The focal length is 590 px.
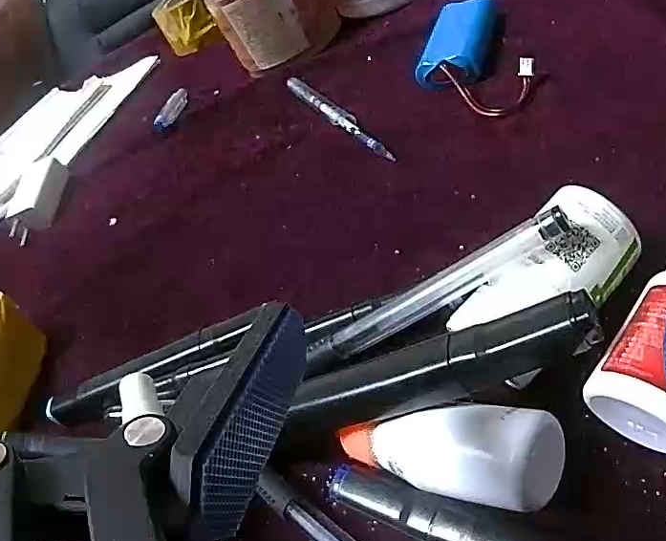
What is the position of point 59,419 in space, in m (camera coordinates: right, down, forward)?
(-0.137, 0.077, 0.263)

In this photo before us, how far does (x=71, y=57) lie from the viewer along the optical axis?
61.07 inches

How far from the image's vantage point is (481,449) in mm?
136

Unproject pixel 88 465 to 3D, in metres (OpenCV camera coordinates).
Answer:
(-0.037, 0.030, 0.079)

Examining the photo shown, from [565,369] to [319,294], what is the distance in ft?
0.349

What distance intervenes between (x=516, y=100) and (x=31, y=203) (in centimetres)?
37.3

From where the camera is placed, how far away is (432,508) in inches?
5.74

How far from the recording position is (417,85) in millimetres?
300

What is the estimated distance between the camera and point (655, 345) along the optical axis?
120mm

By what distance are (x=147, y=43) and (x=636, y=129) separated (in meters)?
0.601

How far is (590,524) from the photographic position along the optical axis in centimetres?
13.4

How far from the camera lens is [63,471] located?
83 millimetres

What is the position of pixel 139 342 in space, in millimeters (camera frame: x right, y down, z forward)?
(-97, 38, 280)

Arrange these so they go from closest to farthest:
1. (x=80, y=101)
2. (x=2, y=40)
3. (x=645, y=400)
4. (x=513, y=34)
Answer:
(x=645, y=400)
(x=513, y=34)
(x=80, y=101)
(x=2, y=40)

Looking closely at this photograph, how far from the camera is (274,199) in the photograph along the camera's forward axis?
29.9 centimetres

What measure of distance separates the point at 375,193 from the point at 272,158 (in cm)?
8.8

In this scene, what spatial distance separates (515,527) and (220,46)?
0.483 metres

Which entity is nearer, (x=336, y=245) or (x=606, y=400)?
(x=606, y=400)

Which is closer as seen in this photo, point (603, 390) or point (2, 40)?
point (603, 390)

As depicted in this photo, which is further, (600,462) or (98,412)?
(98,412)

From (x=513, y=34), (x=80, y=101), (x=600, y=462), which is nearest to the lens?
(x=600, y=462)

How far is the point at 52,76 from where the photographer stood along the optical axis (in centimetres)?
164.7

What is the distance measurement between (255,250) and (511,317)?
160 millimetres
